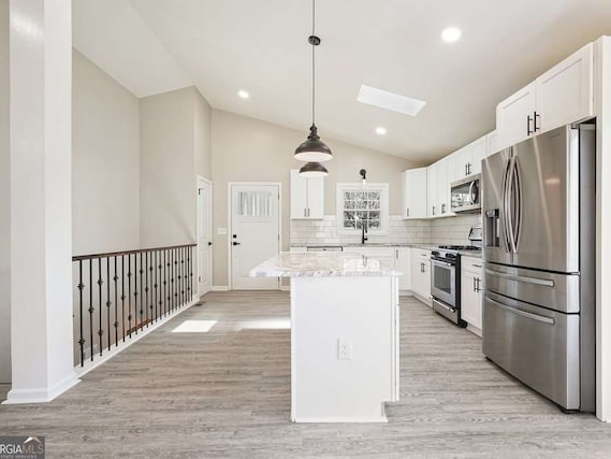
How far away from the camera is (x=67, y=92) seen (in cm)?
266

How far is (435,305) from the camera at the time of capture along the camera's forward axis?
15.1 feet

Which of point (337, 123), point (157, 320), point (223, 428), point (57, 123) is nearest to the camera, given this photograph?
point (223, 428)

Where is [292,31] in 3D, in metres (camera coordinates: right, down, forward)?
(-0.13, -2.00, 3.39)

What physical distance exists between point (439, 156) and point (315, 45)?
133 inches

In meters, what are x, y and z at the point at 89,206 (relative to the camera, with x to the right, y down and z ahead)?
(-2.85, -0.30, 4.55)

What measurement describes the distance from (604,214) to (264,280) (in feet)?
17.3

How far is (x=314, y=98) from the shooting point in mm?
4585

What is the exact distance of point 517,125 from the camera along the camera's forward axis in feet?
8.71

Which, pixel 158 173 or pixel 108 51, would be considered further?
pixel 158 173

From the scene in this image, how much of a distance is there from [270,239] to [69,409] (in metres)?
4.46

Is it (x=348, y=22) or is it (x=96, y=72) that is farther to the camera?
(x=96, y=72)

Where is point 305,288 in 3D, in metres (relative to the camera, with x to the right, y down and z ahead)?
(0.00, 0.36, 2.05)

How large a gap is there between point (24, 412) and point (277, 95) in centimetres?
453

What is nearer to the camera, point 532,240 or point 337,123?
point 532,240

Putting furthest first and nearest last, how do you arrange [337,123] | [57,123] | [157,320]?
[337,123] → [157,320] → [57,123]

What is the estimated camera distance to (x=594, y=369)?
1.98m

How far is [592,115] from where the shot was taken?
195cm

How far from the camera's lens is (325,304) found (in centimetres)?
205

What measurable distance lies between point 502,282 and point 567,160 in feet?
3.40

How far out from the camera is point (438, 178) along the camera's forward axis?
5.32 m

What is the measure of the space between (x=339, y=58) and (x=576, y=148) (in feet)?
8.09

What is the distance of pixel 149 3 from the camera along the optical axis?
146 inches
